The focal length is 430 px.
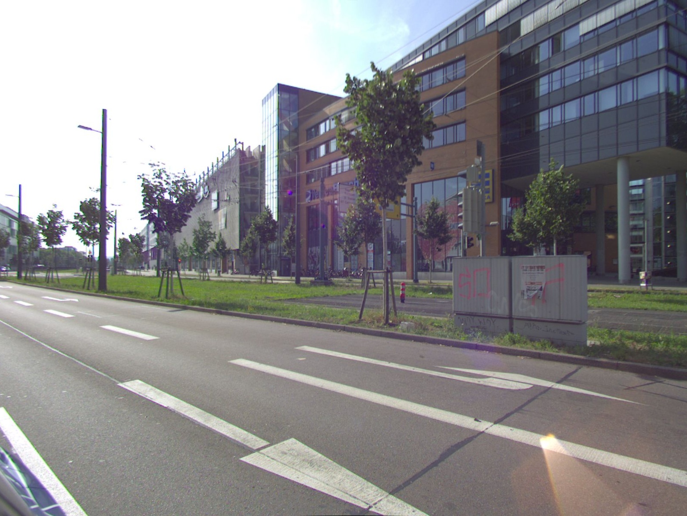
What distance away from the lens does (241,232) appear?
78421 millimetres

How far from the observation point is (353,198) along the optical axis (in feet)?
107

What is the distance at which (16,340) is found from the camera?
9108mm

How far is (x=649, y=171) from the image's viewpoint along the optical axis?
38.3 m

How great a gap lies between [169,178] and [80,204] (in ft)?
39.2

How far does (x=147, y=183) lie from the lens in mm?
17977

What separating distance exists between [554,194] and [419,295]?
25.9ft

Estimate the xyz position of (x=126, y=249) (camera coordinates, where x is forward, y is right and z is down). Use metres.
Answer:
(69.63, -34.61, -1.39)

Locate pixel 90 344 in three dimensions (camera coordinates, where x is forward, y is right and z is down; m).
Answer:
(8.39, -4.85, 1.61)

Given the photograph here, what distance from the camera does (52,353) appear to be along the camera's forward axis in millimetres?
7544

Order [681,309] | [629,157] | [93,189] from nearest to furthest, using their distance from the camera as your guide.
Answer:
[681,309] → [93,189] → [629,157]

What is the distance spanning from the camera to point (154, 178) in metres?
18.3

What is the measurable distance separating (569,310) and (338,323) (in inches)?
193

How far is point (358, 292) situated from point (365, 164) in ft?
54.1

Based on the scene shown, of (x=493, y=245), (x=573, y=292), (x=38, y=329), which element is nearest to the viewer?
(x=573, y=292)

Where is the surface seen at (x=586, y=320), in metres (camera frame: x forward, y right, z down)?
(6.75, 3.89, 0.98)

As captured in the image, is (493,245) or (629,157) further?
(493,245)

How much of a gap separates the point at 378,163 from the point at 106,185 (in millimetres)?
19510

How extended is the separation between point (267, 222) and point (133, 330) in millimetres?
24969

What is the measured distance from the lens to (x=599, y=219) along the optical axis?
4438 cm

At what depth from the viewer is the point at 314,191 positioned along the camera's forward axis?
63483 mm

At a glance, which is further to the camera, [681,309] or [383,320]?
[681,309]

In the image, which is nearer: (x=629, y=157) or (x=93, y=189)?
(x=93, y=189)
